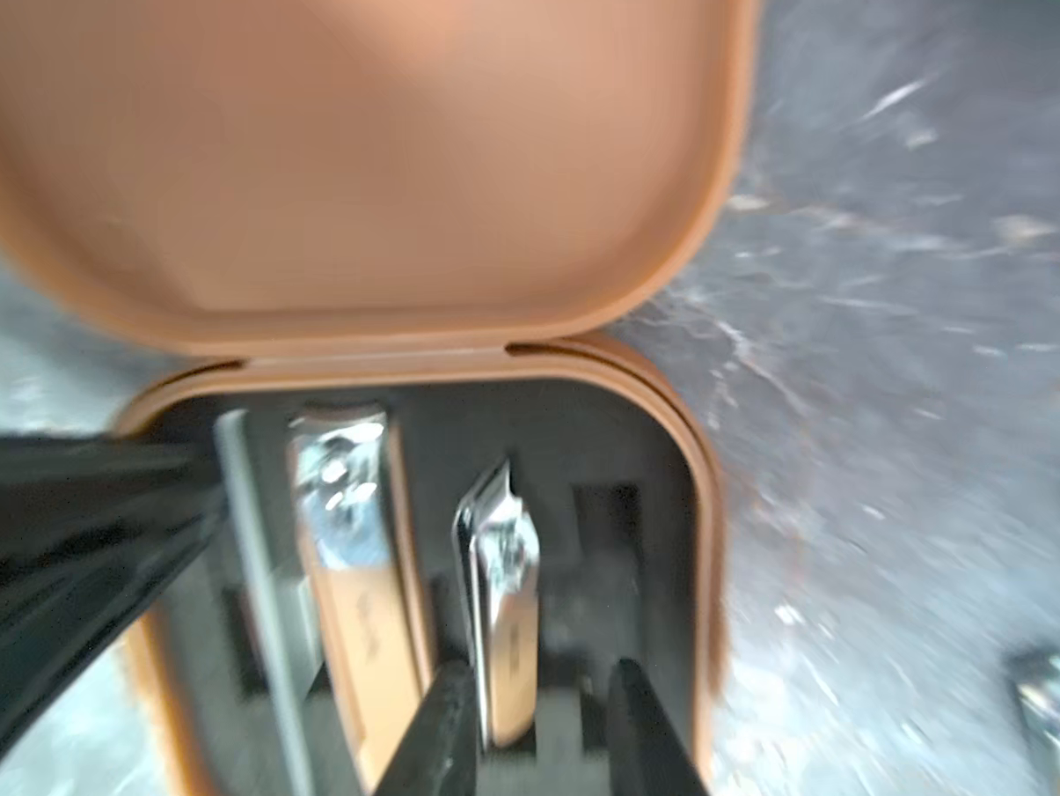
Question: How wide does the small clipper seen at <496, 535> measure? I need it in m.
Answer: 0.015 m

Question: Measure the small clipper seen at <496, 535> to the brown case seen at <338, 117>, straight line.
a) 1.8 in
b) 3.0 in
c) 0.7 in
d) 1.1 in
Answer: b)

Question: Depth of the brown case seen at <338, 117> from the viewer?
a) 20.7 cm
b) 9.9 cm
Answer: b)

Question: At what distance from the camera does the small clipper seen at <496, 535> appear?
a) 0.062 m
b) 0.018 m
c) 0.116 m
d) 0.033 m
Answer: c)

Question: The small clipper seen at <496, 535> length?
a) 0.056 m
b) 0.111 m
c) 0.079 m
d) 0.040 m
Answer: a)

